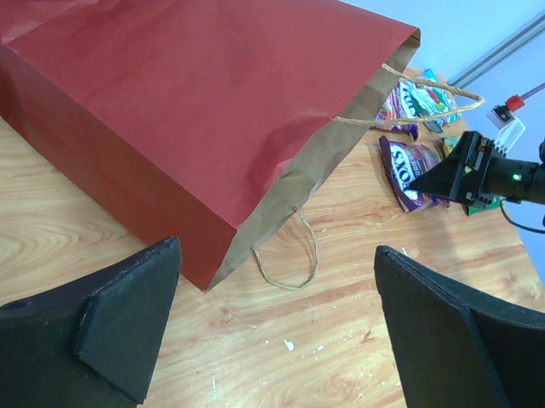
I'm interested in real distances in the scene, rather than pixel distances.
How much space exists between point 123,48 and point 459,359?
280 millimetres

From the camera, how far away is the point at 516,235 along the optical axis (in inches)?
27.98

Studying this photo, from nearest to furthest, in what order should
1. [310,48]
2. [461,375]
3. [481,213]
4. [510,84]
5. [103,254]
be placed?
1. [461,375]
2. [310,48]
3. [103,254]
4. [481,213]
5. [510,84]

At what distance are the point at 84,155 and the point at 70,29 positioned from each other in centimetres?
9.4

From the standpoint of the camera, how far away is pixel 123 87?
237 millimetres

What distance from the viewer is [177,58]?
0.252 m

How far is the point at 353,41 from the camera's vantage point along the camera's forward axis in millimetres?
275

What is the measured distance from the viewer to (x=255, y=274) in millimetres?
386

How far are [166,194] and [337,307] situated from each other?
11.01 inches

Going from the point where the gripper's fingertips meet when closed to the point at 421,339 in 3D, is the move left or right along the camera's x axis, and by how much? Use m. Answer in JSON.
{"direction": "right", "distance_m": 0.044}

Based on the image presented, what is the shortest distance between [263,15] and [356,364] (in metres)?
0.392

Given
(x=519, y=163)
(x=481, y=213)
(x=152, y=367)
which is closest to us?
(x=152, y=367)

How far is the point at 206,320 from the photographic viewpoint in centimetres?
34.1

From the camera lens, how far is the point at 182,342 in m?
0.322

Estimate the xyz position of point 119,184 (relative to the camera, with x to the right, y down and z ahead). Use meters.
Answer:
(-0.129, -0.018, 0.269)

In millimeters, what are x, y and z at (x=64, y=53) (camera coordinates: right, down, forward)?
(-155, -111, 238)

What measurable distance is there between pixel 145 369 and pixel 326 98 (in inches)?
8.30

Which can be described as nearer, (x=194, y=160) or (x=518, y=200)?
(x=194, y=160)

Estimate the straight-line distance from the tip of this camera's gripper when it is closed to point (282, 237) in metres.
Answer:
0.274

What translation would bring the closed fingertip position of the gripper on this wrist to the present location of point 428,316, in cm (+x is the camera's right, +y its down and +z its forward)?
(4.4, 1.3, -5.5)

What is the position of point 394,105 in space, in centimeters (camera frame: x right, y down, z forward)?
(21.5, -18.7, 61.0)

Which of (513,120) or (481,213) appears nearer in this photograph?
(513,120)

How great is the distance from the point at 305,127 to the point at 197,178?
0.273ft

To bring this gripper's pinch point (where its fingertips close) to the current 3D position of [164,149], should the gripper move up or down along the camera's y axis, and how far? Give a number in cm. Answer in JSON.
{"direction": "up", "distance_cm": 5.8}

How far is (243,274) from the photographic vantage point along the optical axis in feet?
1.245

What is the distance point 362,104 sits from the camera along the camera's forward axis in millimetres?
384
